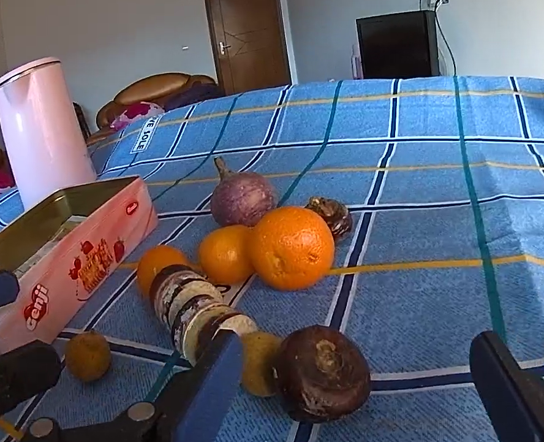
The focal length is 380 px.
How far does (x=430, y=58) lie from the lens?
1.432 meters

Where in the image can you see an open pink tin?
(63, 243)

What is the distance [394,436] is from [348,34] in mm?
2955

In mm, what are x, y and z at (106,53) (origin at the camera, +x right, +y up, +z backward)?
(-2004, 1903, -3766)

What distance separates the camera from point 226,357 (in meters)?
0.101

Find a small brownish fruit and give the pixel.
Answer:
[87, 355]

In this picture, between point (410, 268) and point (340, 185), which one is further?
point (340, 185)

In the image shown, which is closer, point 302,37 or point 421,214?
point 421,214

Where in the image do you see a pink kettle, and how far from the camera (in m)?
(41,130), 0.467 m

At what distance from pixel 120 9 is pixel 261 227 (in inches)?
179.69

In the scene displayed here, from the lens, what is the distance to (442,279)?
7.21 inches

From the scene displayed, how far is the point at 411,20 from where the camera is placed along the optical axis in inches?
57.60

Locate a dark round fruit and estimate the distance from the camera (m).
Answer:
(323, 381), 0.123 m

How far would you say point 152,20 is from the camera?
376.1cm

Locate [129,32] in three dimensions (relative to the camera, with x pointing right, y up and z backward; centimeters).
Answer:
(-174.7, 212.5, -374.9)

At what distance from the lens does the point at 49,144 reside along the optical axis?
1.576 ft

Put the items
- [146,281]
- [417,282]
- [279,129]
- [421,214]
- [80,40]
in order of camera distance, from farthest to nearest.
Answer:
[80,40], [279,129], [421,214], [146,281], [417,282]

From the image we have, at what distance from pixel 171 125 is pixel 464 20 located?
1434 millimetres

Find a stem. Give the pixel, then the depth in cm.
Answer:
(221, 166), 28.4 cm

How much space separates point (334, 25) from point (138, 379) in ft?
10.550

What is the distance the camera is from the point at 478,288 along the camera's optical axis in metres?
0.168

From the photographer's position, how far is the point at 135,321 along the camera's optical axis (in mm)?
216
